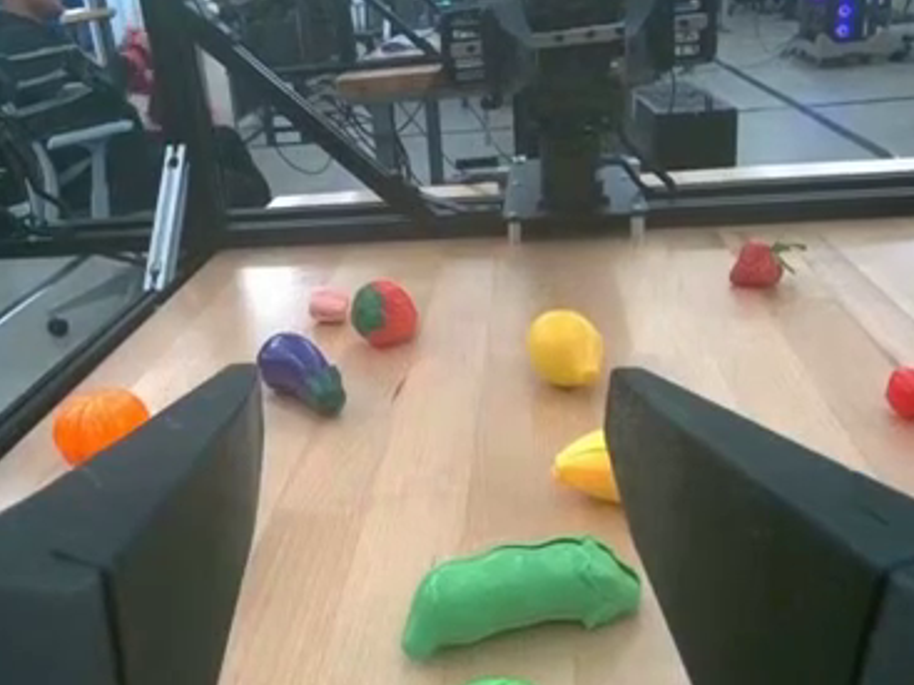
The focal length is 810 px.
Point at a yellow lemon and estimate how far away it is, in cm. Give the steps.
Location: (561, 340)
Endpoints: (529, 347), (601, 347)
Size in pixels = 601 - 529 = 72 px
Actual size ≈ 4.1 cm
Distance = focal length · actual size / size in pixels = 810 · 4.1 / 72 = 46.1 cm
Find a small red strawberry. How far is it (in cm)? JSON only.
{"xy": [760, 267], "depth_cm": 57.9}
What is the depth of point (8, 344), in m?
2.760
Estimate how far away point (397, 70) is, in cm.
217.1
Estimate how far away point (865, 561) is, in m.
0.061
